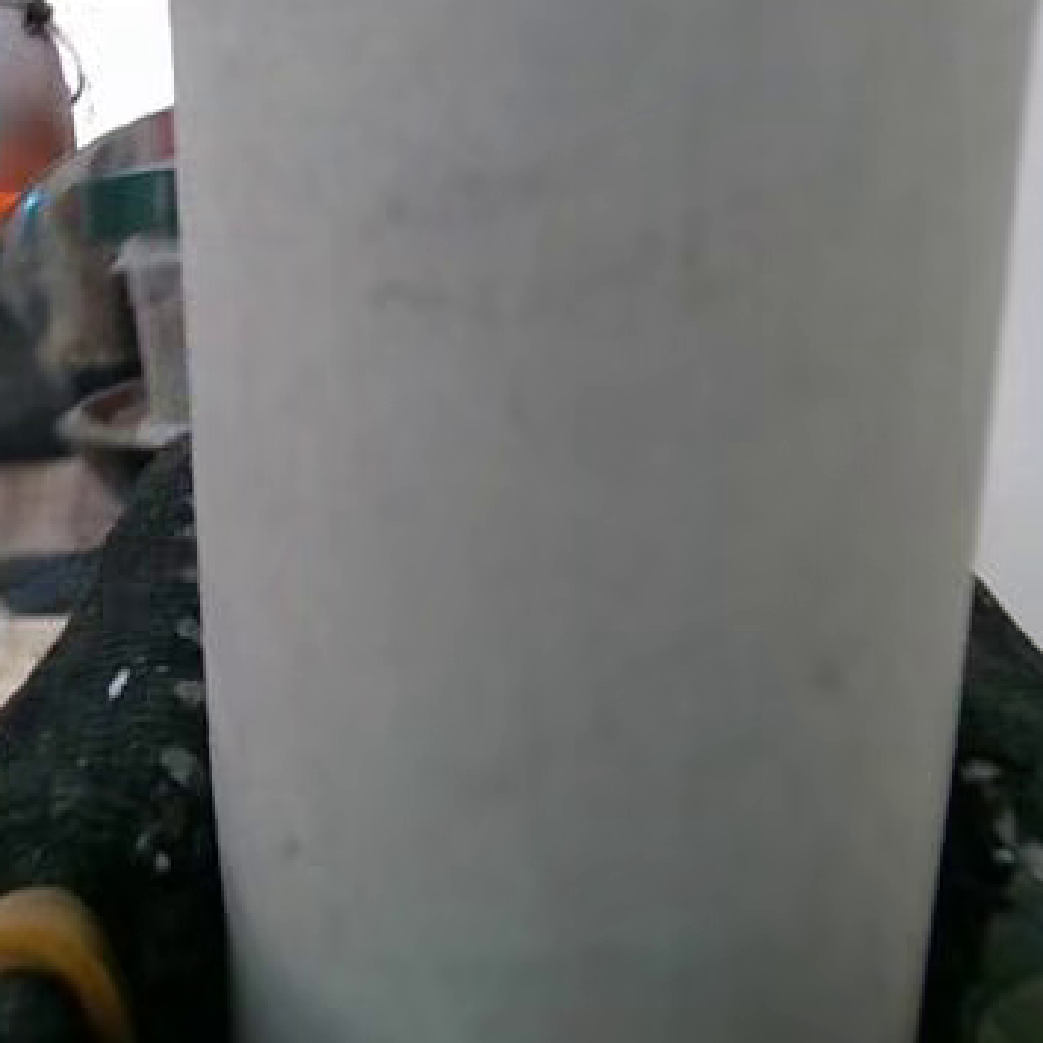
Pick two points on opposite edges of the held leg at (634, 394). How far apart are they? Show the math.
Actual span: about 4.1 cm
Endpoints: (195, 394), (991, 394)
Apparent span = 991 - 195 = 796 px
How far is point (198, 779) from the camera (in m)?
0.060
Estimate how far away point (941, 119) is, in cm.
5.6
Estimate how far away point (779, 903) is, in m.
0.055
